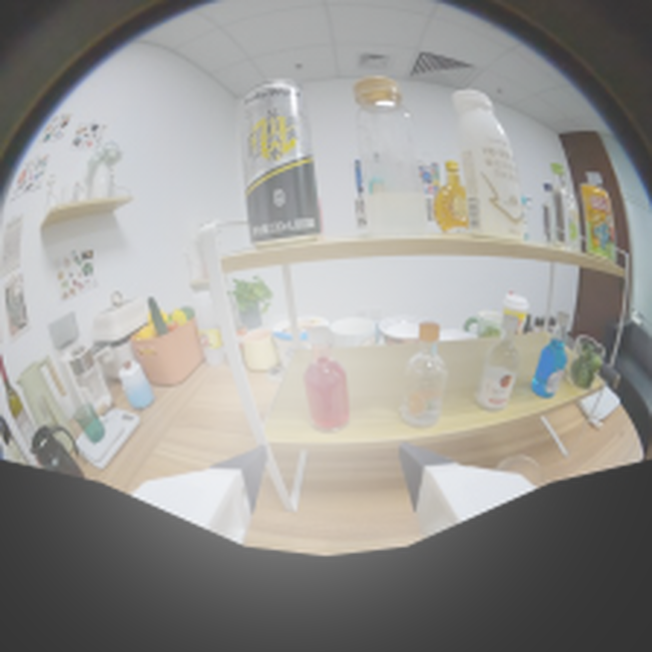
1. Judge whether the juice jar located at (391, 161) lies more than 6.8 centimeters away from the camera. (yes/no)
yes
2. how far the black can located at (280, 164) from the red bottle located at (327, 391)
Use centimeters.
17.9
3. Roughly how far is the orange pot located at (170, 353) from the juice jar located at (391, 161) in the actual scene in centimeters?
64.7
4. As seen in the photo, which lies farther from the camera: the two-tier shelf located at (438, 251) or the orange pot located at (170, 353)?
orange pot
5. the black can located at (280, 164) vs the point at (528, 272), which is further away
point at (528, 272)
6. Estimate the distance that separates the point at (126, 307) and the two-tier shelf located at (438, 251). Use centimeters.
79.7
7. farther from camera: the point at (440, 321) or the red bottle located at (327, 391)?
point at (440, 321)
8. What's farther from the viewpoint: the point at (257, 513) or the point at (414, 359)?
point at (257, 513)
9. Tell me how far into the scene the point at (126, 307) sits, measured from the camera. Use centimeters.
58.3
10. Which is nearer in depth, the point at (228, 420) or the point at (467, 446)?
point at (467, 446)
